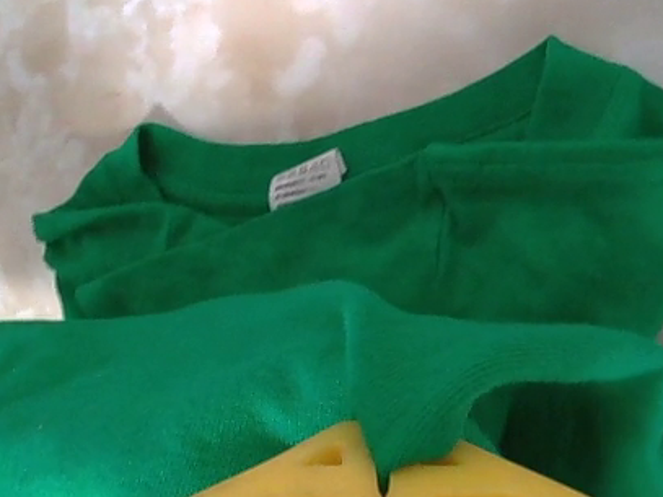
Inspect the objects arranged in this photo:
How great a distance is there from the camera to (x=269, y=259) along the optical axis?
0.776 ft

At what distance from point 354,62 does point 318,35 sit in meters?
0.020

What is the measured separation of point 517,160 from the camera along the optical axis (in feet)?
0.572

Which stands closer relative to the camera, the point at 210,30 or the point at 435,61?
the point at 435,61

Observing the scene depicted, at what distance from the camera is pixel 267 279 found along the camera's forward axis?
9.32 inches

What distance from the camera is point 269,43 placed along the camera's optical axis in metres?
0.245

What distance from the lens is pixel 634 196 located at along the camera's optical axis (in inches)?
6.13

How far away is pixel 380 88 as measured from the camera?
22.1 cm

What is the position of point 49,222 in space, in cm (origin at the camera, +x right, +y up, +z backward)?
(-12.3, 1.2, -28.8)

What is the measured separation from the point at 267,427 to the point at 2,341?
0.117 meters

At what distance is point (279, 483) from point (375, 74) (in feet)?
0.563

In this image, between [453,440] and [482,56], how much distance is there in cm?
15.2

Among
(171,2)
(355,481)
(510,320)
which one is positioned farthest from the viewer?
(171,2)

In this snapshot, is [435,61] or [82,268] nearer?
[435,61]

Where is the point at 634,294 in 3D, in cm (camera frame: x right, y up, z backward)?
(7.9, -1.2, -16.1)

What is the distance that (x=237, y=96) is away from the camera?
254 mm

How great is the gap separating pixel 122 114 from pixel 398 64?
136 mm

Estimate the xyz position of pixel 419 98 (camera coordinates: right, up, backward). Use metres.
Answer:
(0.030, 0.051, -0.213)

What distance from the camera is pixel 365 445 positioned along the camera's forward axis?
0.084 meters

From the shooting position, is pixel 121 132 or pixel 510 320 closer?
pixel 510 320

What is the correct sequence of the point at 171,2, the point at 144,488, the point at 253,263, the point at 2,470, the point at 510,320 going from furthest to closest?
1. the point at 171,2
2. the point at 253,263
3. the point at 510,320
4. the point at 2,470
5. the point at 144,488

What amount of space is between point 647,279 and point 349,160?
0.105 m

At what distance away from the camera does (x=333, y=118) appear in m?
0.231
